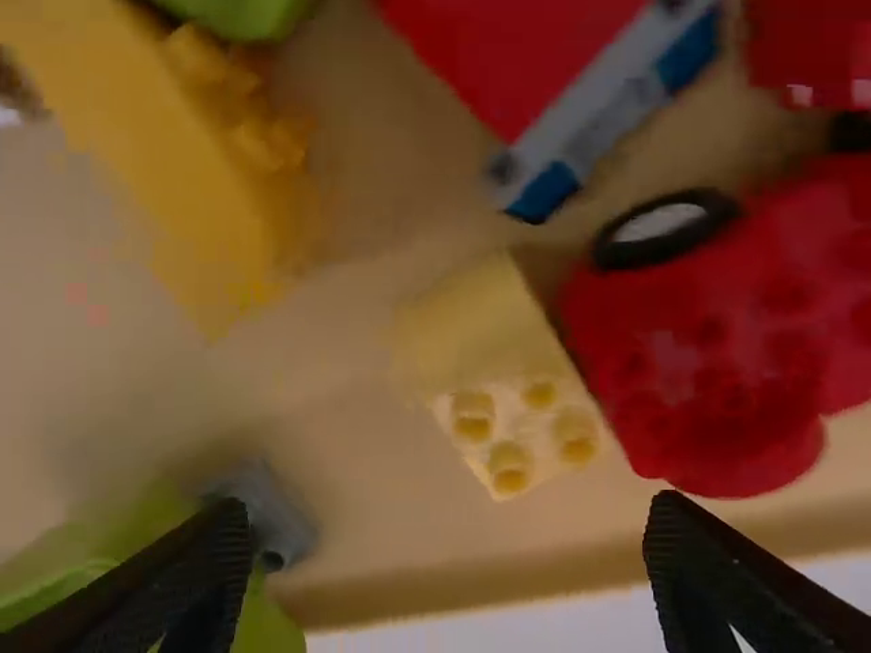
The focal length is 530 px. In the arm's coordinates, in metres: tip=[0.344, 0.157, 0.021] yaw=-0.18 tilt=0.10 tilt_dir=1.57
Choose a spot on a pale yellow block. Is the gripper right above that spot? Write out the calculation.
Pale yellow block: pixel (511, 395)
Spot straight below the gripper: (451, 441)
Offset right in the picture: about 0.013 m
Offset up in the picture: about 0.012 m
Picture right, in the arm's axes = (cos(yaw), sin(yaw)) = (cos(-0.18), sin(-0.18)) = (0.984, -0.179)
Picture up, in the arm's axes = (-sin(yaw), cos(yaw)) = (0.179, 0.984)
Move = offset right * picture right + offset up * picture up = 0.013 * (0.984, -0.179) + 0.012 * (0.179, 0.984) = (0.015, 0.009) m
New position = tip + move = (0.344, 0.157) + (0.015, 0.009) = (0.359, 0.166) m
Distance to move = sqrt(0.015^2 + 0.009^2) = 0.017 m
Lined up (within 0.02 m)? 0.017 < 0.02, so yes
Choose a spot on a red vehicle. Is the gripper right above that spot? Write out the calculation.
Red vehicle: pixel (721, 342)
Spot straight below the gripper: (451, 441)
Offset right in the picture: about 0.052 m
Offset up in the picture: about 0.028 m
Picture right, in the arm's axes = (cos(yaw), sin(yaw)) = (cos(-0.18), sin(-0.18)) = (0.984, -0.179)
Picture up, in the arm's axes = (-sin(yaw), cos(yaw)) = (0.179, 0.984)
Move = offset right * picture right + offset up * picture up = 0.052 * (0.984, -0.179) + 0.028 * (0.179, 0.984) = (0.056, 0.018) m
New position = tip + move = (0.344, 0.157) + (0.056, 0.018) = (0.400, 0.175) m
Distance to move = sqrt(0.056^2 + 0.018^2) = 0.059 m
Lined up (within 0.02 m)? 0.059 >= 0.02, so no
